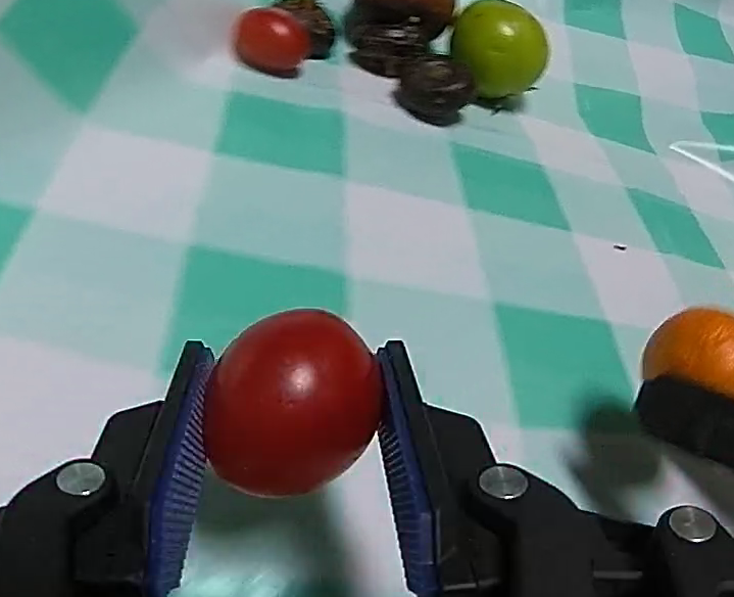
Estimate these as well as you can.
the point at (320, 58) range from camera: 33.7 centimetres.
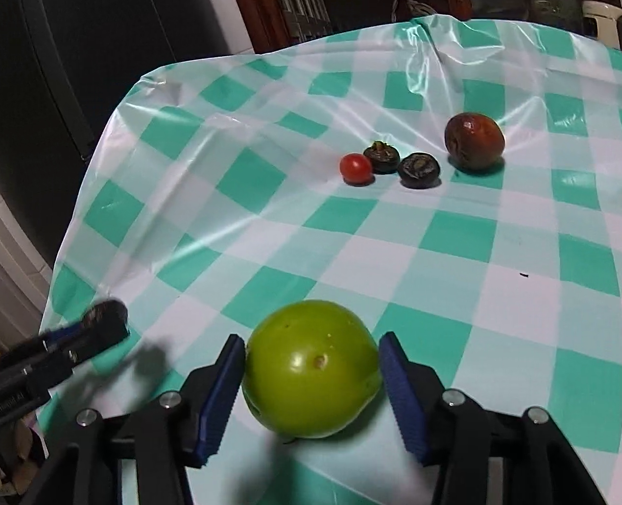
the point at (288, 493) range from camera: 11.1 centimetres.
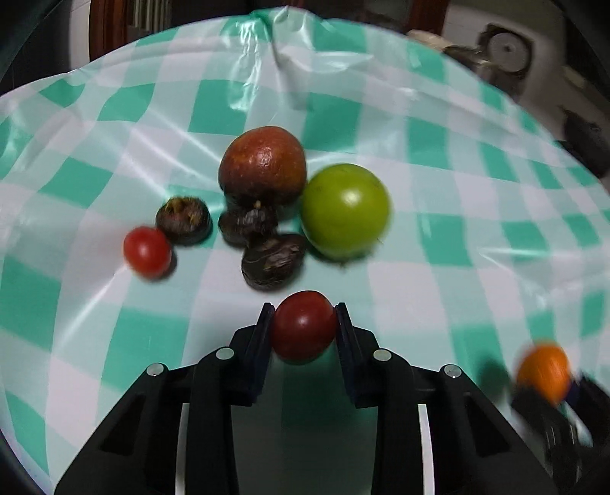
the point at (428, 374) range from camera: 6.9 centimetres.
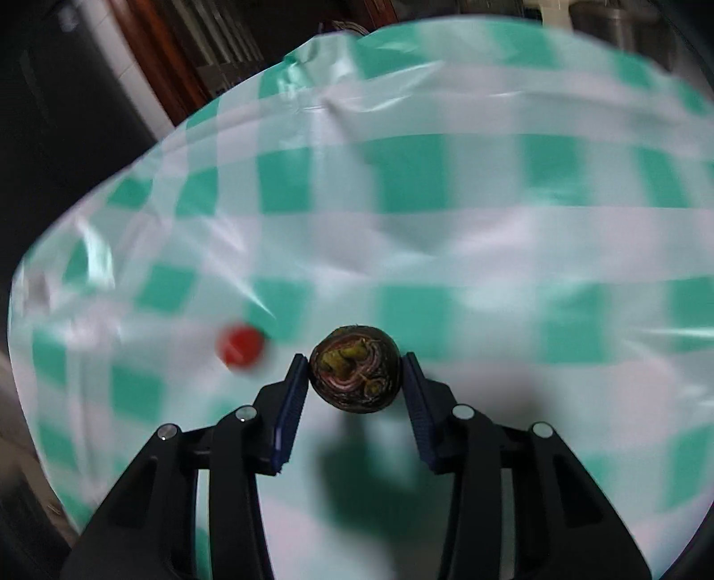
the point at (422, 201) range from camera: 18.5 centimetres.
